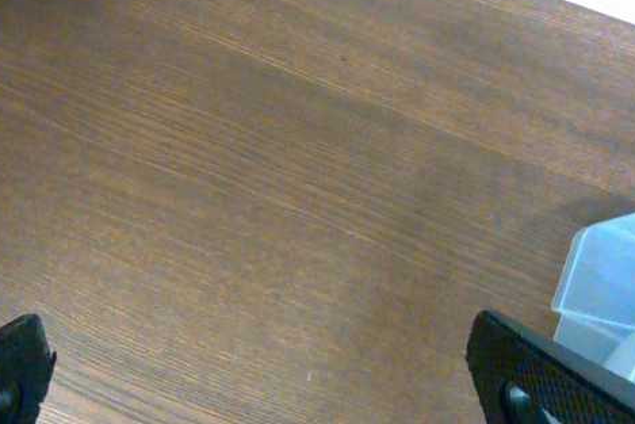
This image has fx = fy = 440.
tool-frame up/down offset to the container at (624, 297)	Down 13.5 cm.
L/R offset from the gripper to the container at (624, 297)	Right 25.3 cm.
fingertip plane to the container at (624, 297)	16.8 cm.
